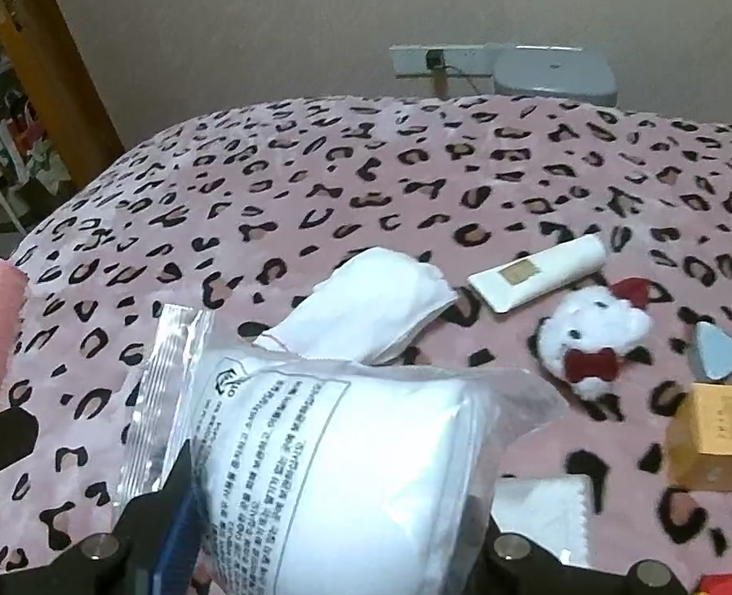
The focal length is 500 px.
Looking through the camera, the red bow at pixel <592, 366> is about 0.262m away.
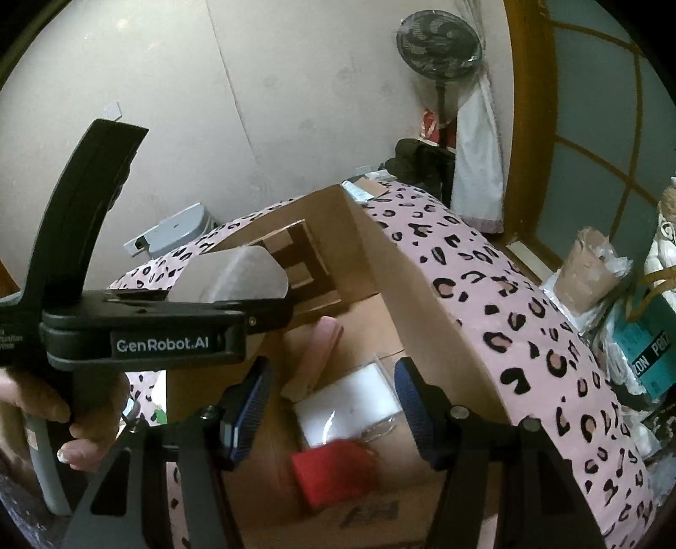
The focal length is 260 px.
Looking through the camera, the swab box at pixel <237, 275> is about 0.133m away.
